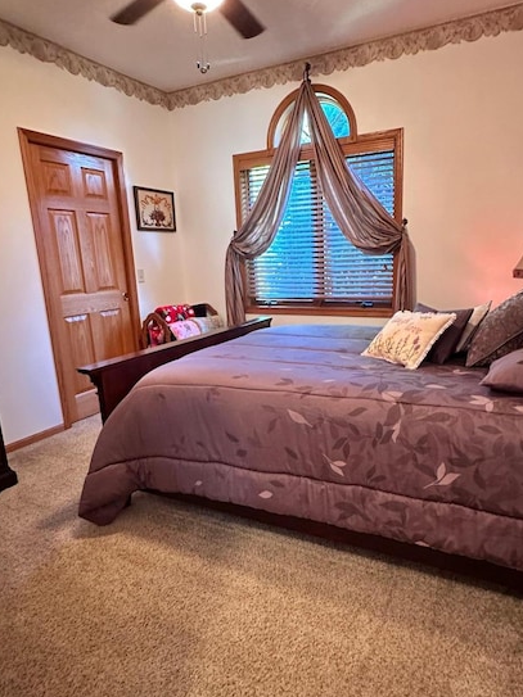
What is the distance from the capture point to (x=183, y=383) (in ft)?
6.85

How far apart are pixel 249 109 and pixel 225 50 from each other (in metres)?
0.60

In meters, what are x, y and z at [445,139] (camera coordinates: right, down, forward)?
(1.41, -1.60, 3.33)

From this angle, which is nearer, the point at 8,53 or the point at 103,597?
the point at 103,597

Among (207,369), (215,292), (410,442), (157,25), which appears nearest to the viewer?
(410,442)

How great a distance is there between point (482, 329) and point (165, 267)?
129 inches

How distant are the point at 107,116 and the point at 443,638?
4.28 metres

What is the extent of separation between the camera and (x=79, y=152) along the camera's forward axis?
12.1 ft

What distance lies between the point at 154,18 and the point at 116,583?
3.33 m

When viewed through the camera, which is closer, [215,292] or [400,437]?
[400,437]

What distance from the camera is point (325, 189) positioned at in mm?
3759

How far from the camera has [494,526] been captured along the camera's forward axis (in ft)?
4.85

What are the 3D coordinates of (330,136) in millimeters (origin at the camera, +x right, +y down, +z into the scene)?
(581, -1733, 3641)

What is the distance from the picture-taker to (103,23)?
10.3ft

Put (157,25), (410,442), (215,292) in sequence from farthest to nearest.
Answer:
1. (215,292)
2. (157,25)
3. (410,442)

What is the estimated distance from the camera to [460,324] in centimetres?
229

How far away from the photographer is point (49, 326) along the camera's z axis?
3537 millimetres

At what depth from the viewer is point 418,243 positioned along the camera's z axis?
356 cm

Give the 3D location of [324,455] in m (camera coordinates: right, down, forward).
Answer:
(0.26, 0.43, 1.77)

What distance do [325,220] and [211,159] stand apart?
1.32 meters

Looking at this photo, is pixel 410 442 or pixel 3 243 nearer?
pixel 410 442

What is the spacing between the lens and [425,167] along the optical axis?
3437mm

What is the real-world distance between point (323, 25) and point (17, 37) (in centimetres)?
211
